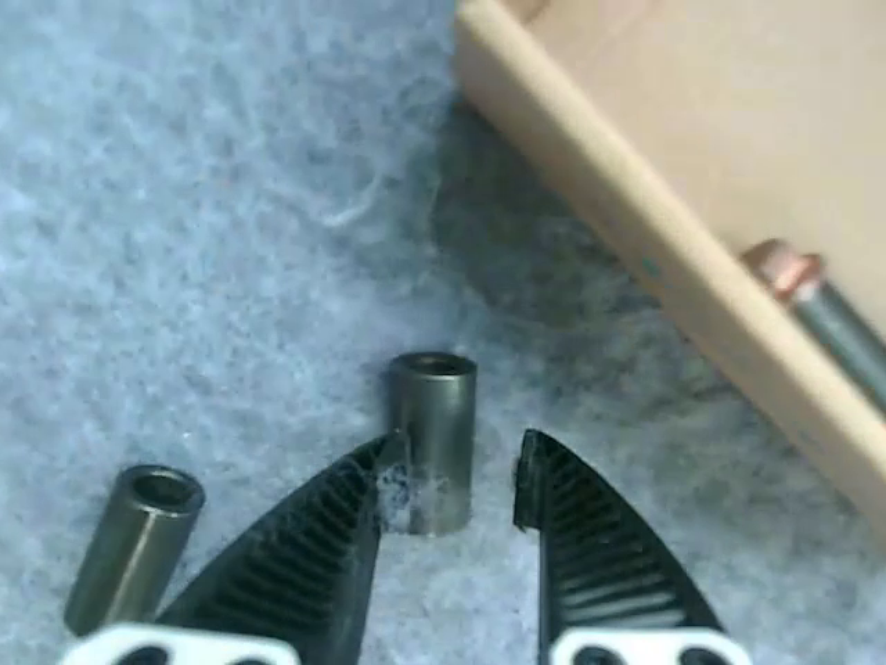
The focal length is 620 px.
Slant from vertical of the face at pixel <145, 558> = 66 deg
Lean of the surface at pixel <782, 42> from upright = 89 deg
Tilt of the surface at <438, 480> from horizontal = 23 deg
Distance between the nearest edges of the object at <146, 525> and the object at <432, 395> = 1.8 inches
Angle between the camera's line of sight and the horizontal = 79 deg
